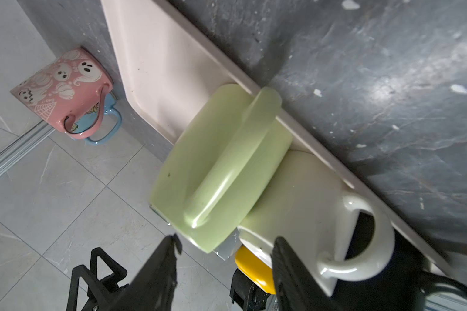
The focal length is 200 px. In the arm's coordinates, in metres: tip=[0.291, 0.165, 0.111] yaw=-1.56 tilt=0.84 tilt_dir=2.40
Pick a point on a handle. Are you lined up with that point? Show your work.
Handle: at (259, 114)
Spot straight below the gripper: (312, 98)
Gap right in the picture ~ -0.018 m
Gap up in the picture ~ 0.016 m (measured parallel to the ground, though from here the point appears below the landing spot)
Picture right, in the arm's axes = (cos(yaw), sin(yaw)) = (cos(-1.56), sin(-1.56)) = (0.011, -1.000)
Picture up, in the arm's axes = (-sin(yaw), cos(yaw)) = (1.000, 0.011)
Move = gap right * picture right + gap up * picture up = -0.018 * (0.011, -1.000) + 0.016 * (1.000, 0.011) = (0.016, 0.018) m
Goal = tip + move = (0.291, 0.165) + (0.016, 0.018) = (0.307, 0.183) m
Length of the move = sqrt(0.016**2 + 0.018**2) = 0.024 m
Lined up (within 0.02 m)? 0.024 >= 0.02, so no
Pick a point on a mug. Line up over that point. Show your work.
Mug: at (65, 89)
Spot straight below the gripper: (312, 98)
Gap right in the picture ~ -0.321 m
Gap up in the picture ~ -0.143 m (measured parallel to the ground, though from here the point appears above the landing spot)
Picture right, in the arm's axes = (cos(yaw), sin(yaw)) = (cos(-1.56), sin(-1.56)) = (0.011, -1.000)
Picture up, in the arm's axes = (-sin(yaw), cos(yaw)) = (1.000, 0.011)
Move = gap right * picture right + gap up * picture up = -0.321 * (0.011, -1.000) + (-0.143) * (1.000, 0.011) = (-0.147, 0.319) m
Goal = tip + move = (0.291, 0.165) + (-0.147, 0.319) = (0.144, 0.484) m
Length of the move = sqrt((-0.147)**2 + 0.319**2) = 0.351 m
Lined up before moving (within 0.02 m)? 0.351 >= 0.02, so no
